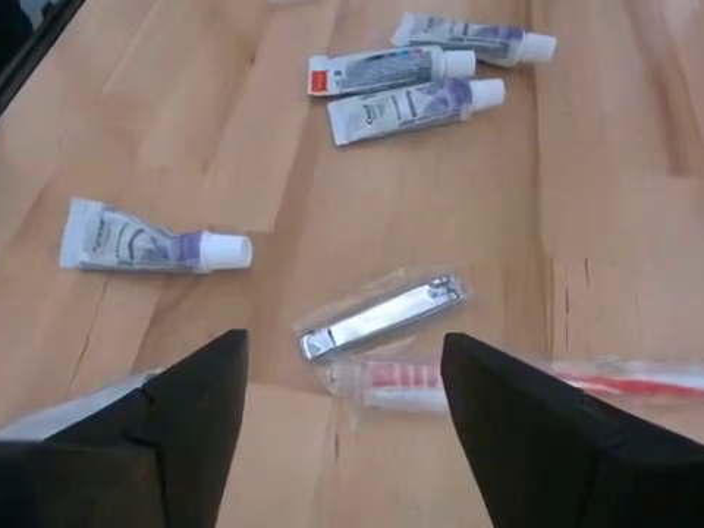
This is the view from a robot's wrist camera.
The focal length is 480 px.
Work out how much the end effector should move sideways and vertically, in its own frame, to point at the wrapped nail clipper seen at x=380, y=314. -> To line the gripper up with the wrapped nail clipper seen at x=380, y=314 in its own frame, it should move 0.8 in to the right and 1.6 in down.
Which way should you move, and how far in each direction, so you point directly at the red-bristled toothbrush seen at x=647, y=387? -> Approximately 5.2 in to the right and 2.5 in down.
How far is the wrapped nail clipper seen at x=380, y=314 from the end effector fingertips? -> About 4.3 in straight-line.
